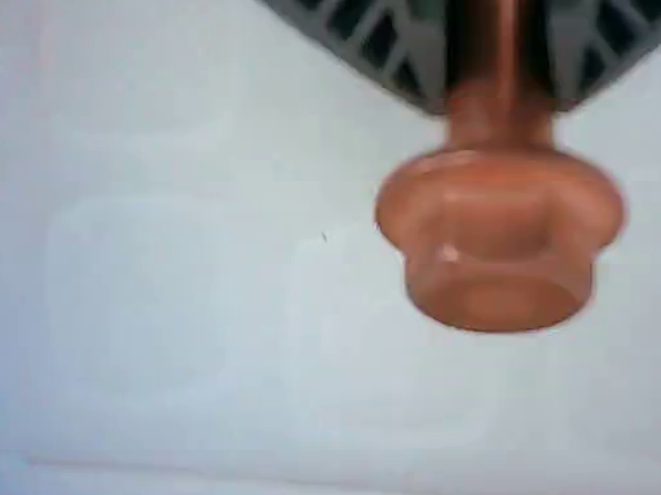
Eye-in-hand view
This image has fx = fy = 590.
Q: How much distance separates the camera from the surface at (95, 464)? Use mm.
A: 271 millimeters
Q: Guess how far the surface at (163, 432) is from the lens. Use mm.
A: 276 millimeters
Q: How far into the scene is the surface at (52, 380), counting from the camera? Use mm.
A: 265 millimeters
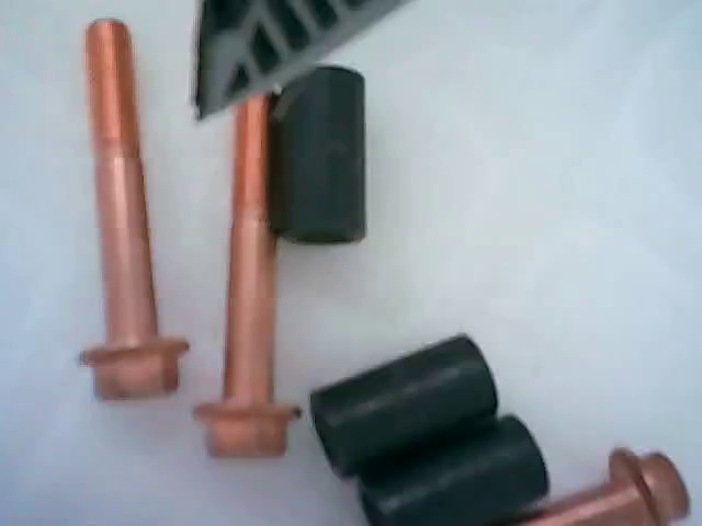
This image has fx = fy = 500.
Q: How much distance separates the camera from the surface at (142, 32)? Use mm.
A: 228 millimeters
